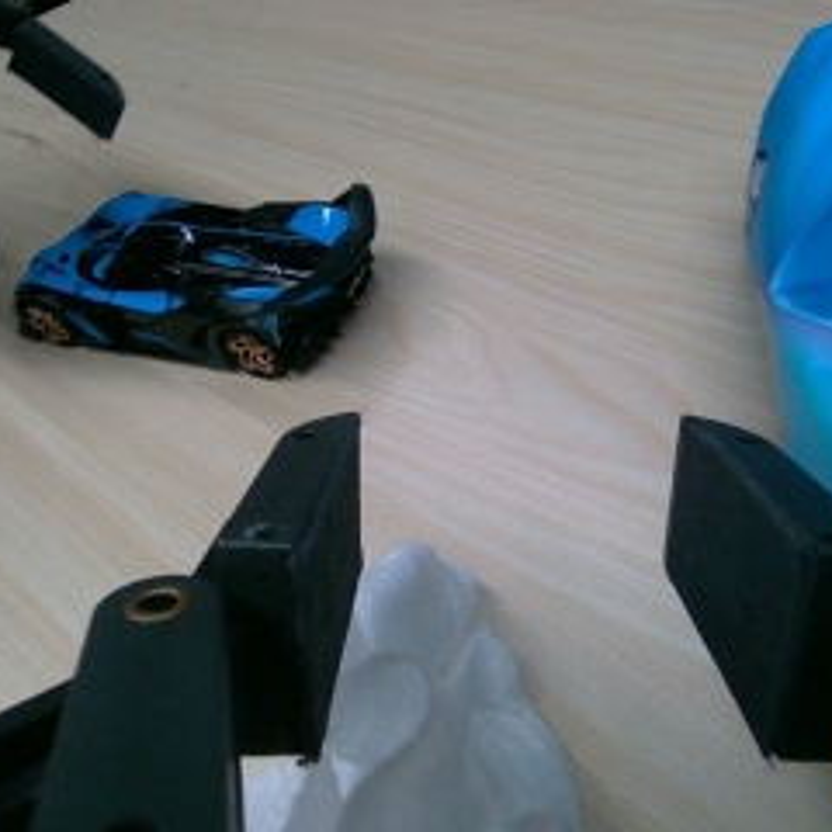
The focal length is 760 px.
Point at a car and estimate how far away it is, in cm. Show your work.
Position in the image: (192, 282)
Opposite edges: (14, 290), (368, 279)
Size in pixels = √((368 - 14)² + (290 - 279)²) = 354 px
True size ≈ 13.0 cm
Distance from the camera = focal length · true size / size in pixels = 760 · 13.0 / 354 = 27.9 cm
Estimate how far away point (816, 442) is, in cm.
15.0
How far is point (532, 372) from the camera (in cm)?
23.7
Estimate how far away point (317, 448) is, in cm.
9.2
